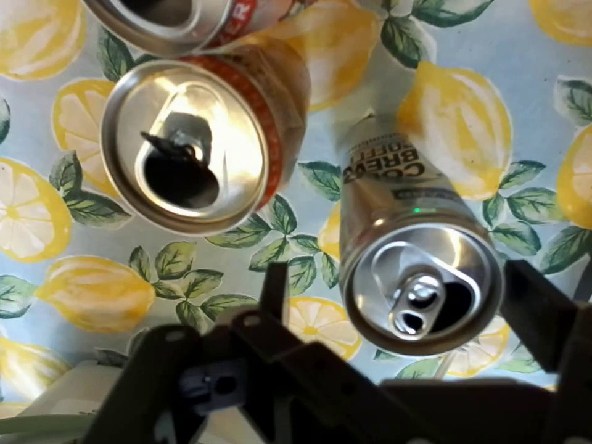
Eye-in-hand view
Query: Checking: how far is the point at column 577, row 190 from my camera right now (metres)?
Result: 0.284 metres
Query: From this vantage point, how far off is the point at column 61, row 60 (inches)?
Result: 11.1 inches
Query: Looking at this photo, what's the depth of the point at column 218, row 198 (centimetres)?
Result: 13.9 centimetres
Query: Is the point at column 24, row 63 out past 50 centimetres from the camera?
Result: No
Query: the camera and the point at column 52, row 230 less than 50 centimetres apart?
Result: Yes
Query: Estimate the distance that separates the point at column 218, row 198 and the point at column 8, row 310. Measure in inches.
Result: 12.6 inches
